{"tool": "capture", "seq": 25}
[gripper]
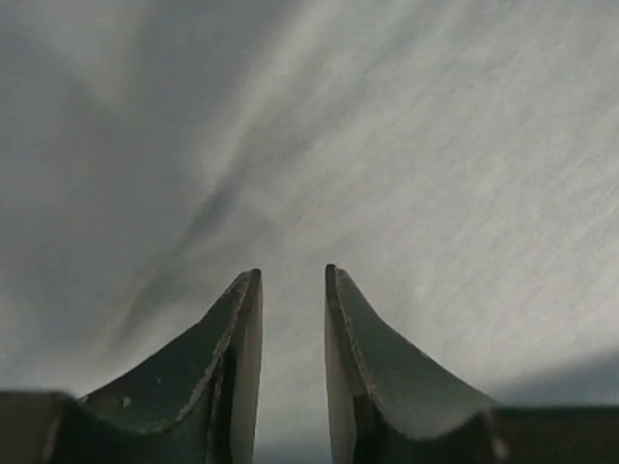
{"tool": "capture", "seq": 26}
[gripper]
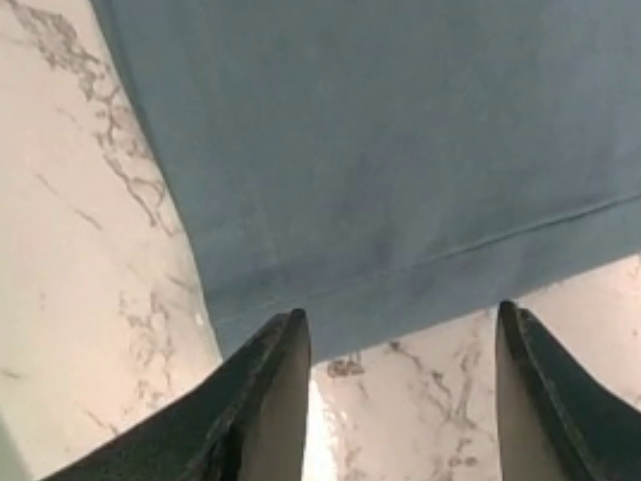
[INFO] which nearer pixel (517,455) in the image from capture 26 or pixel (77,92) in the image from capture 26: Pixel (517,455) in the image from capture 26
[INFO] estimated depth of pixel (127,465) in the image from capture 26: 9.1 cm
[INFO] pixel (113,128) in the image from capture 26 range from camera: 25.1 cm
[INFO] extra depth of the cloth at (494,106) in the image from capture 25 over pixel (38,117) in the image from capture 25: 3.5 cm
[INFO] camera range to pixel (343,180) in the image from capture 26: 25.3 cm
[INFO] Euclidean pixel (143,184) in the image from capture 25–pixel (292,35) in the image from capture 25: 4.9 cm
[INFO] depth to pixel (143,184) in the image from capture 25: 14.5 cm
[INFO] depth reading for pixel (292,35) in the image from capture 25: 13.8 cm
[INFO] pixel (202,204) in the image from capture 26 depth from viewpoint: 25.4 cm
